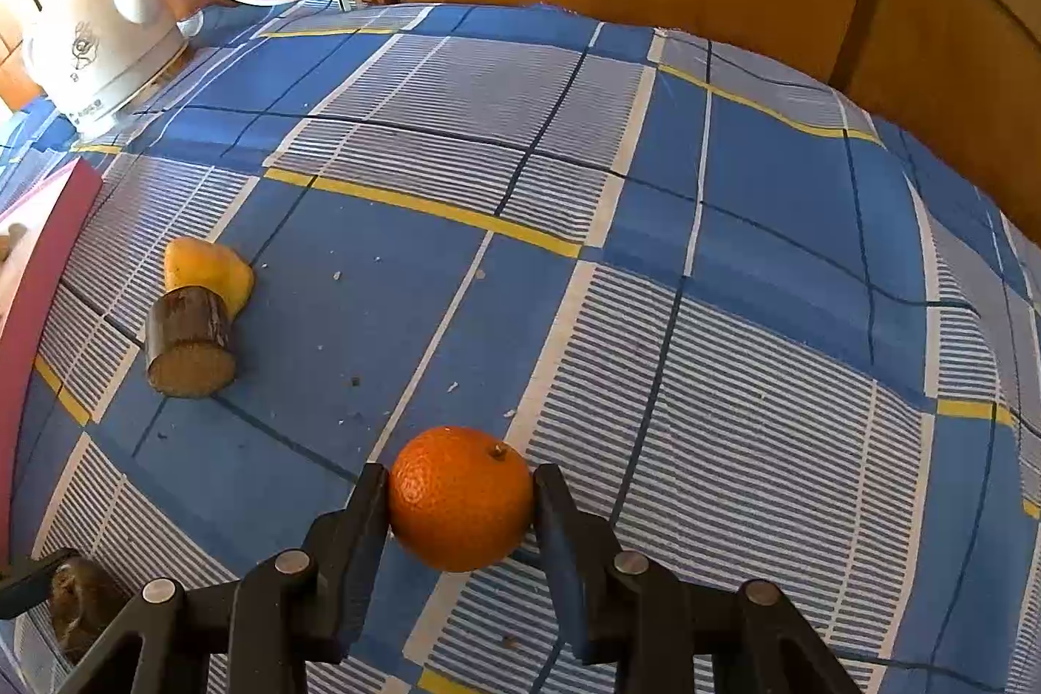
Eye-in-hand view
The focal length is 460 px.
Q1. How far away does the orange at <459, 486> sit from the point where this was shot? Measure in cm. Answer in JSON.
A1. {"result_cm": 10}

Q2. Before the grasp: does the orange at <459, 486> fit within a 2cm grip aperture? Answer in JSON.
A2. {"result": false}

